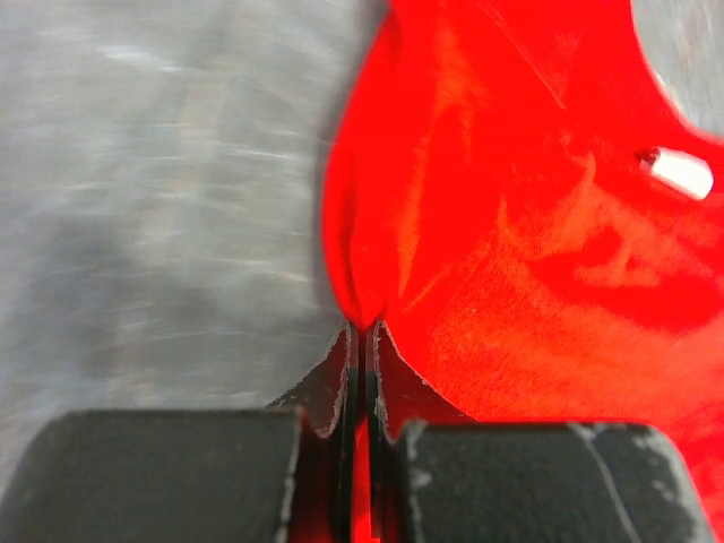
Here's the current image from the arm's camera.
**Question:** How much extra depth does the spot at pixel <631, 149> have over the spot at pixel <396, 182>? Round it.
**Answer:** 3 centimeters.

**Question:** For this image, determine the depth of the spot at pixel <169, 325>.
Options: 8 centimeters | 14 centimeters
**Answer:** 14 centimeters

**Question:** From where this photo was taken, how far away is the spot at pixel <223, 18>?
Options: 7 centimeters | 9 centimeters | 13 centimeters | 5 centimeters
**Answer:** 13 centimeters

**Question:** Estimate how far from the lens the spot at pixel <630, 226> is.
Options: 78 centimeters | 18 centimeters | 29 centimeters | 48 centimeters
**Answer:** 18 centimeters

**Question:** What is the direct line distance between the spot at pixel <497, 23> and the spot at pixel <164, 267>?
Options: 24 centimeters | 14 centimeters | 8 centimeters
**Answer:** 14 centimeters

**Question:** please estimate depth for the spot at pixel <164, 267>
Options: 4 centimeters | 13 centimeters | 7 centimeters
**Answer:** 13 centimeters

